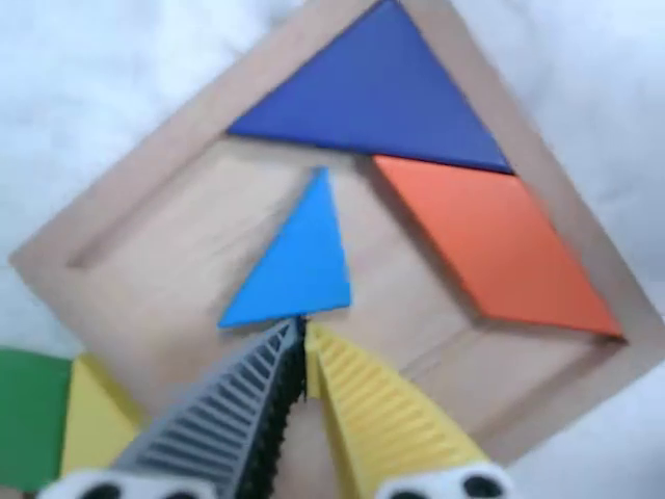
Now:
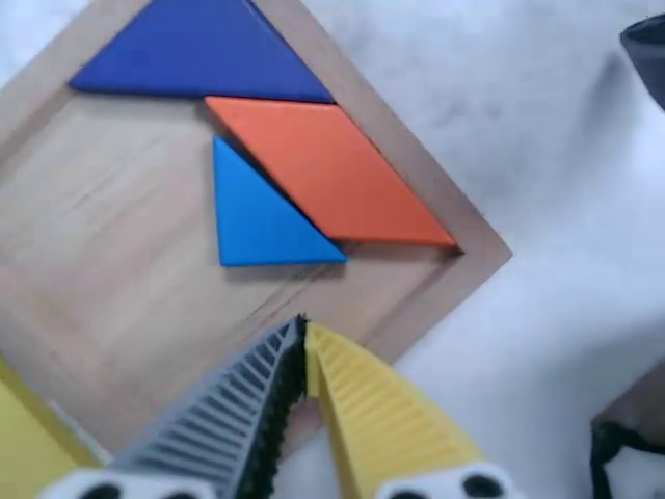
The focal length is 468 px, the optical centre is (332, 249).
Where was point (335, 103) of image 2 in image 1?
[513, 174]
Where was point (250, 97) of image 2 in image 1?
[421, 159]
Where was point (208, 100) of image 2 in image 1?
[376, 159]
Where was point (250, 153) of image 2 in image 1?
[407, 215]
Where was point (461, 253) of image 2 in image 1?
[627, 342]
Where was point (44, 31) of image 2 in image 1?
[195, 62]
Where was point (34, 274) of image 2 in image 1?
[167, 319]
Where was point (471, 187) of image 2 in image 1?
[638, 268]
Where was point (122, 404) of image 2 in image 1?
hidden
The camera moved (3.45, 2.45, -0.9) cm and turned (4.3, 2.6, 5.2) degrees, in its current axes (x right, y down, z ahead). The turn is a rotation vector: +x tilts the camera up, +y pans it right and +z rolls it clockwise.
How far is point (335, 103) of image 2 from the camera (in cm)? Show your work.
Same point in image 1: (513, 174)
Lens distortion: small
Corrected for the turn = (513, 174) rotated by (-4.3, -2.6, -5.2) degrees = (482, 196)
Shift in x = 482 - 335 = 147 px
Pixels from centre = 482 - 332 = 150 px
Depth = (focal length * move right - pixels from centre * move ahead) / shift = (468 * 3.45 - 150 * (-0.9)) / 147 = (1614.6 - (-135)) / 147 = 1749.6 / 147 = 11.9 cm
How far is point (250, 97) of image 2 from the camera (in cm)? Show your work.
Same point in image 1: (421, 159)
Lens distortion: small
Corrected for the turn = (421, 159) rotated by (-4.3, -2.6, -5.2) degrees = (391, 189)
Shift in x = 391 - 250 = 141 px
Pixels from centre = 391 - 332 = 59 px
Depth = (focal length * move right - pixels from centre * move ahead) / shift = (468 * 3.45 - 59 * (-0.9)) / 141 = (1614.6 - (-53.1)) / 141 = 1667.7 / 141 = 11.8 cm
